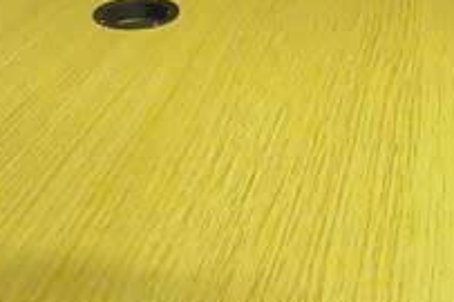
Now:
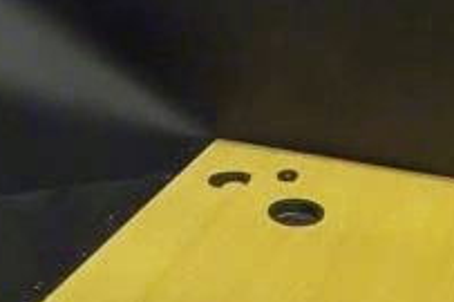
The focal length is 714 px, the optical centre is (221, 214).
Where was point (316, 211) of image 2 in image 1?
[167, 10]
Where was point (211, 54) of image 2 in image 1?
out of view
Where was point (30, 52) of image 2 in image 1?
out of view
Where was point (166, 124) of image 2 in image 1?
out of view
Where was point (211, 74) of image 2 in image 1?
out of view
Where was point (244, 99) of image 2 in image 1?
out of view
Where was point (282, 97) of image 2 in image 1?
out of view
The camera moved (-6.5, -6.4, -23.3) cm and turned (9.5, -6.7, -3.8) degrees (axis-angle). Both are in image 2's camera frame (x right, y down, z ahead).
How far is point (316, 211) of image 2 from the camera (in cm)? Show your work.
Same point in image 1: (167, 10)
Lens distortion: too large to triangulate
Depth by eye ≈ 68.3 cm
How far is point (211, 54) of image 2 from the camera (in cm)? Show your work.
Same point in image 1: out of view, so can't triangulate
Depth by eye ≈ 70.0 cm
